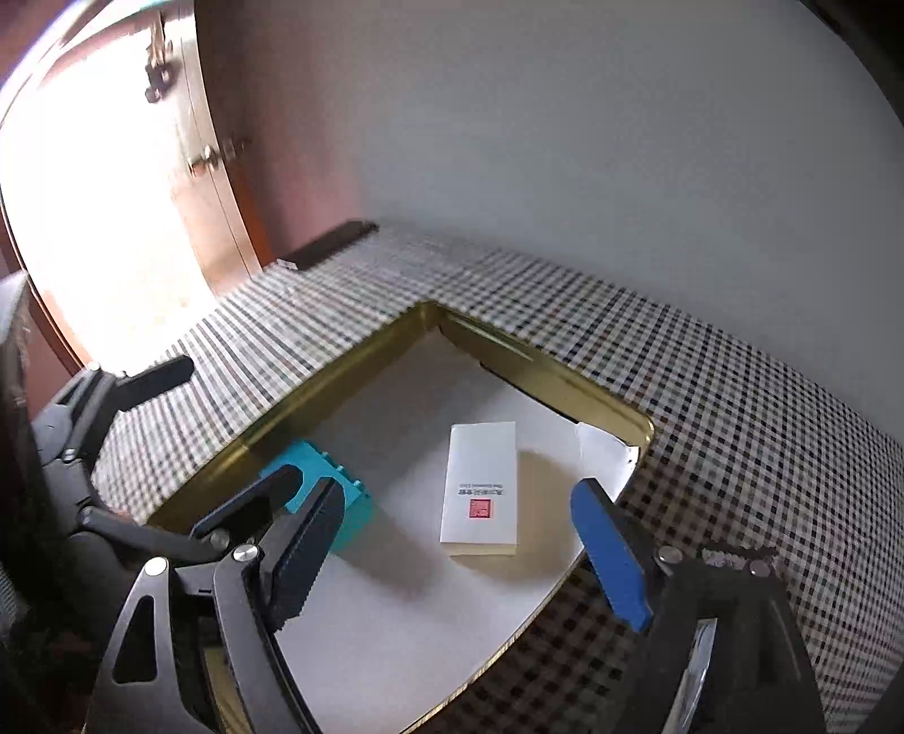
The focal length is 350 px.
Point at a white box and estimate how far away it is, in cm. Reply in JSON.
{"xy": [479, 485], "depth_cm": 18.9}
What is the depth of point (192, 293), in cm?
130.6
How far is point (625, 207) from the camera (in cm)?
30.9
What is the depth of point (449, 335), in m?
0.285
